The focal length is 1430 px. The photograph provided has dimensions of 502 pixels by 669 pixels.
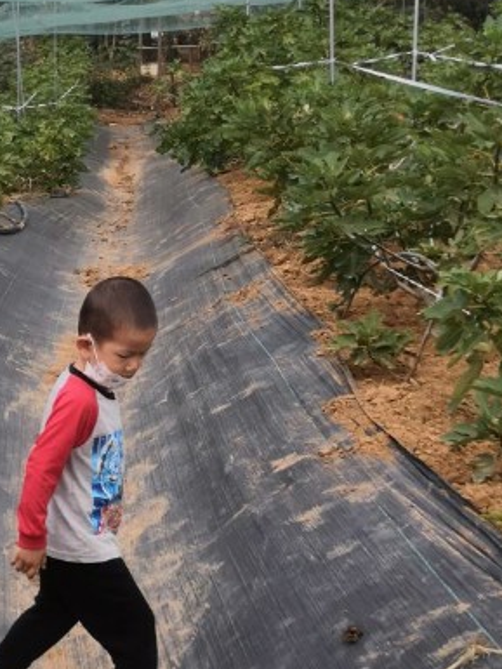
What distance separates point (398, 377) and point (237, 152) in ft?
18.2

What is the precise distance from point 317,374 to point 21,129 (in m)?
8.53

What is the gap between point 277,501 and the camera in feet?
14.5

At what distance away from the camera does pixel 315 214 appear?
19.5ft

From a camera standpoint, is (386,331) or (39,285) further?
(39,285)

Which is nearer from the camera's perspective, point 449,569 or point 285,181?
point 449,569

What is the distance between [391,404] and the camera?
4827 mm

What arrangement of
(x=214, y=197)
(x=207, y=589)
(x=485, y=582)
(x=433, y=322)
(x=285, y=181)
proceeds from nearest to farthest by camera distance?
(x=485, y=582), (x=207, y=589), (x=433, y=322), (x=285, y=181), (x=214, y=197)

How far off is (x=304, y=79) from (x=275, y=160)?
83 centimetres

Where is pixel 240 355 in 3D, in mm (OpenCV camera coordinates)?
(-45, 87, 6028)

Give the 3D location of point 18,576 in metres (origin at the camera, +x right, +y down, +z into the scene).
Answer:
(-0.75, 0.77, 4.59)

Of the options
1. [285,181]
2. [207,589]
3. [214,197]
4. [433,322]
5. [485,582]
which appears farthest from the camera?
[214,197]

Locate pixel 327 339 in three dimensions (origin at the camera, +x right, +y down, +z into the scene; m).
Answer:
(0.30, 0.02, 5.65)

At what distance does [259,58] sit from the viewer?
37.2ft

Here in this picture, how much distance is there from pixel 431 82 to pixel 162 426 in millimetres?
3923

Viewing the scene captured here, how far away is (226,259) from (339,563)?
4.44 m

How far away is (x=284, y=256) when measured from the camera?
7.57m

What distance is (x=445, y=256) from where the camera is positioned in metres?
5.35

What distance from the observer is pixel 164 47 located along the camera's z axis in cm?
3076

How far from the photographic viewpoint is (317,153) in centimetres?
652

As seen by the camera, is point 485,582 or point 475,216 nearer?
point 485,582

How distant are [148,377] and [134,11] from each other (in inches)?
504

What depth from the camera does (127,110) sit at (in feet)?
92.4
